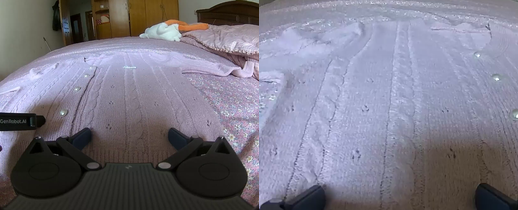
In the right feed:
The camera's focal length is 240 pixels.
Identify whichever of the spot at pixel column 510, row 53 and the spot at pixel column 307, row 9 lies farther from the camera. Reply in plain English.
Between the spot at pixel column 510, row 53 and the spot at pixel column 307, row 9, the greater distance from the camera belongs to the spot at pixel column 307, row 9.

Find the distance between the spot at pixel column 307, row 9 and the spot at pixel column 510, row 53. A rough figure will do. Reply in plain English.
Straight-line distance, the spot at pixel column 307, row 9 to the spot at pixel column 510, row 53: 21in.

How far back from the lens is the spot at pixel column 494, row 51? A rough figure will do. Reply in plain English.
The camera depth at the spot at pixel column 494, row 51 is 13in.

